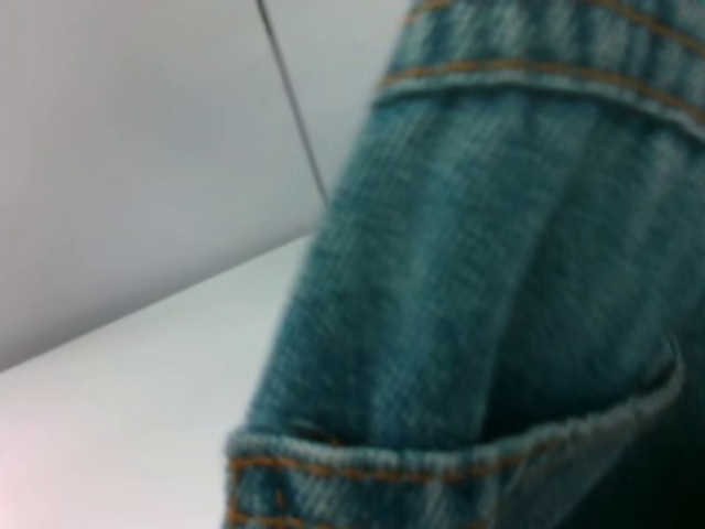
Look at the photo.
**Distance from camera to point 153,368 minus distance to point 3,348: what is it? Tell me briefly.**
That's about -89 mm.

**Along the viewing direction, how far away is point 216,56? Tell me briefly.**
555 mm or so.

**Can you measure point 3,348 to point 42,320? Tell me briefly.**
Around 40 mm, point to point.

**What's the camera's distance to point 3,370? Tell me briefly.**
About 589 mm.

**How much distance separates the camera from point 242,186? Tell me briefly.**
Estimated at 609 mm.

